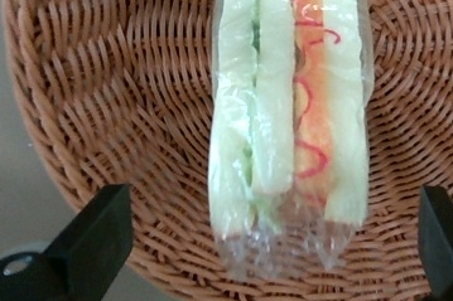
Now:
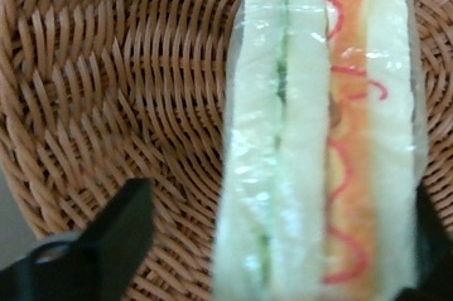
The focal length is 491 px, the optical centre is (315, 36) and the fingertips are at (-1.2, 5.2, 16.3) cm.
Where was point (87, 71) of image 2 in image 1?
[96, 52]
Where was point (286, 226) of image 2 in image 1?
[263, 137]
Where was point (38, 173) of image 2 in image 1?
[60, 137]
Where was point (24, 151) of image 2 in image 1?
[48, 118]
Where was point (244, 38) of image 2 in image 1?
[224, 5]
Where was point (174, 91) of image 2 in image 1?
[172, 67]
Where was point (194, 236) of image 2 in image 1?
[197, 194]
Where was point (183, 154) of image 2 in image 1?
[183, 122]
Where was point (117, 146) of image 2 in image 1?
[126, 117]
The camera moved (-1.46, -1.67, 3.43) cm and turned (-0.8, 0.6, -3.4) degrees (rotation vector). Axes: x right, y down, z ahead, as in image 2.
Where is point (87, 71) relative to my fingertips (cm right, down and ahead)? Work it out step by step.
Match in image 1: (96, 52)
Lens distortion: small
Without the rotation = (96, 52) rotated by (0.8, -0.6, 3.4) degrees = (89, 32)
Parallax in y = 32 - 71 = -39 px
Pixels from centre = 32 - 36 = -4 px
Depth = (focal length · move down - pixels from centre · move ahead) / parallax = (491 · (-1.67) - (-4) · 3.43) / (-39) = (-819.97 - (-13.72)) / (-39) = -806.25 / (-39) = 20.7 cm
Right of the camera = (x - centre x) · depth / focal length = (87 - 315) · 20.7 / 491 = -9.6 cm
Down from the camera = (y - centre y) · depth / focal length = (71 - 36) · 20.7 / 491 = 1.5 cm
Offset = (right, down, depth) - fingertips = (-9.6, 1.5, 20.7) - (-1.2, 5.2, 16.3) = (-8.4, -3.7, 4.4) cm
Between the fingers? no
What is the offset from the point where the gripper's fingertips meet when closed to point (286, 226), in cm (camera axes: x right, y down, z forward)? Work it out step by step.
Match in image 1: (263, 137)
Lens distortion: small
Without the rotation = (263, 137) rotated by (0.8, -0.6, 3.4) degrees = (252, 127)
Parallax in y = 127 - 226 = -99 px
Pixels from centre = 127 - 36 = 91 px
Depth = (focal length · move down - pixels from centre · move ahead) / parallax = (491 · (-1.67) - 91 · 3.43) / (-99) = (-819.97 - 312.13) / (-99) = -1132.1 / (-99) = 11.4 cm
Right of the camera = (x - centre x) · depth / focal length = (286 - 315) · 11.4 / 491 = -0.7 cm
Down from the camera = (y - centre y) · depth / focal length = (226 - 36) · 11.4 / 491 = 4.4 cm
Offset = (right, down, depth) - fingertips = (-0.7, 4.4, 11.4) - (-1.2, 5.2, 16.3) = (0.5, -0.8, -4.9) cm
Between the fingers? maybe
